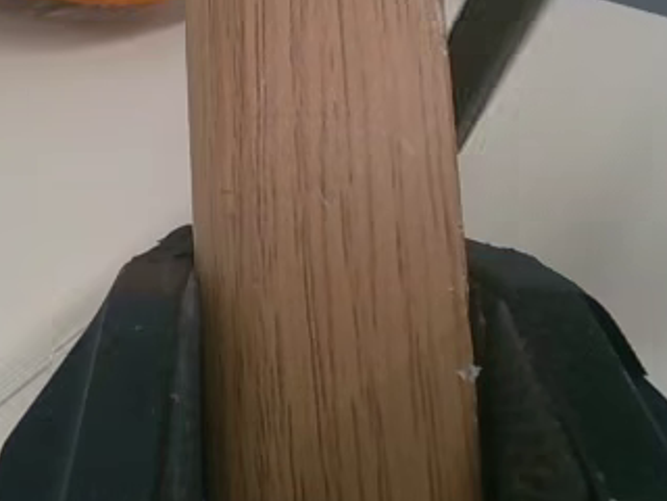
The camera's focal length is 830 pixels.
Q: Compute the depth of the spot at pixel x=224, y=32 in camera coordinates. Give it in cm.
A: I'd estimate 8.9 cm.
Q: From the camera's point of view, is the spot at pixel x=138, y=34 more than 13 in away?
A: Yep.
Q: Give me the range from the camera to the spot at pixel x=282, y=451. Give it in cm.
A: Approximately 8.1 cm.
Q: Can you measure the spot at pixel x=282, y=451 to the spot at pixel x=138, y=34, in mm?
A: Looks like 455 mm.
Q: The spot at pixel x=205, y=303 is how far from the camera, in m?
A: 0.087 m, roughly.
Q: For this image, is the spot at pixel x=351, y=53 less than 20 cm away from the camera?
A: Yep.
